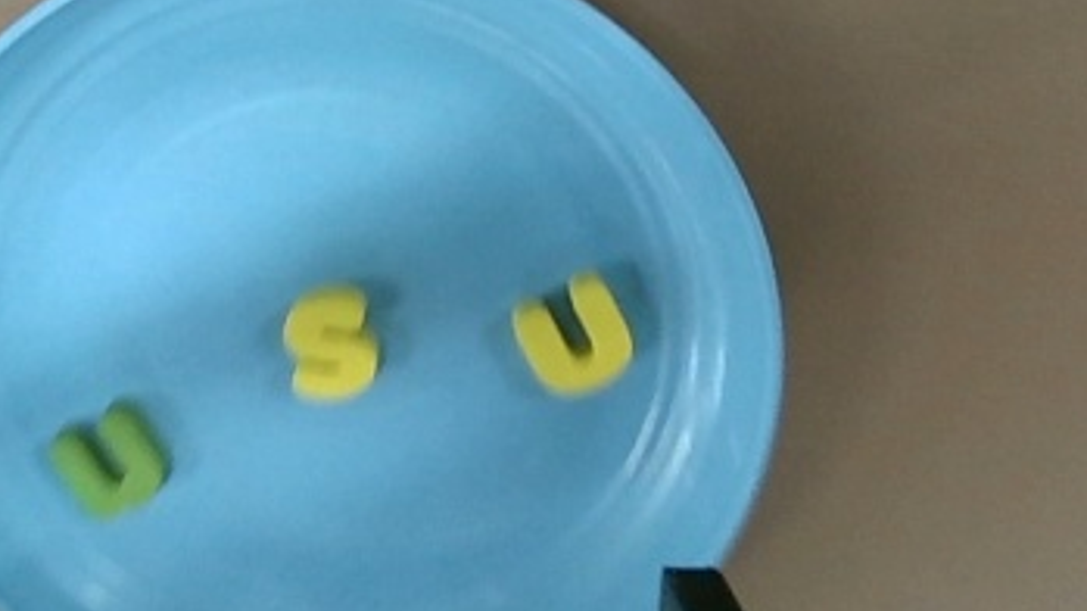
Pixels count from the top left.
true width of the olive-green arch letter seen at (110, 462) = 2.5 centimetres.
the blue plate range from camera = 27.0 centimetres.
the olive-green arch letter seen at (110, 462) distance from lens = 29.0 centimetres.
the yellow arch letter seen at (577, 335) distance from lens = 27.5 centimetres.
